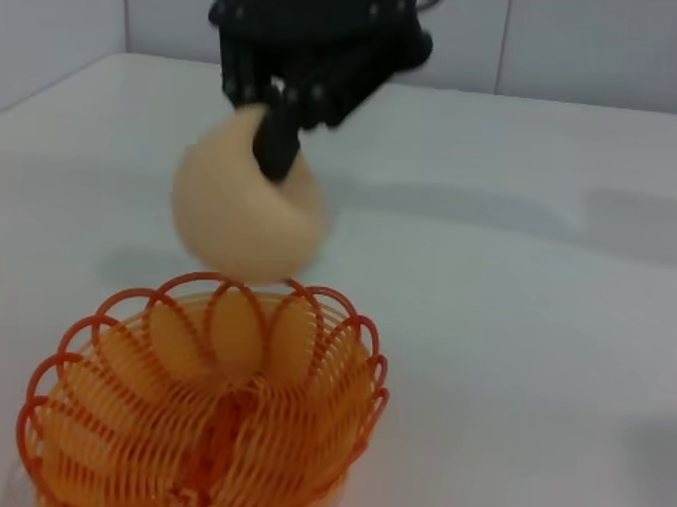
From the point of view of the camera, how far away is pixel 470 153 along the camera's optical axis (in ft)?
2.36

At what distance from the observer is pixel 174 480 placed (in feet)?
1.09

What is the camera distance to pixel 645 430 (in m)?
0.41

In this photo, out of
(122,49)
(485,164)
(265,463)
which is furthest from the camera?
(122,49)

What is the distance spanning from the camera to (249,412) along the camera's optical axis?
0.37 m

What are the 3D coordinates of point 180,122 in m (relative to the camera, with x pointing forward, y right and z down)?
(0.729, -0.128, -0.106)

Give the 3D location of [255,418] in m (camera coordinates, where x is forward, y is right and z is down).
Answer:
(0.368, -0.034, 0.068)

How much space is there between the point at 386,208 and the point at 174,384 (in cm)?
26.4

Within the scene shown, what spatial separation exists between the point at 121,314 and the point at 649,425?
0.26 metres

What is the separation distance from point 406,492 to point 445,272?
19.4 cm

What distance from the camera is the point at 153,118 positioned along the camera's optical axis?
0.73 metres

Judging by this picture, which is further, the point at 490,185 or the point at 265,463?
the point at 490,185

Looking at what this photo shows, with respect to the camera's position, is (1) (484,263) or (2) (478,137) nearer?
(1) (484,263)

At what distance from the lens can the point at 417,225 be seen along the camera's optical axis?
591 mm

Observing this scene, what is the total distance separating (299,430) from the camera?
1.202 ft

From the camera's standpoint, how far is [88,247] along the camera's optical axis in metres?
0.52

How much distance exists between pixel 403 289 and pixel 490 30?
412 millimetres
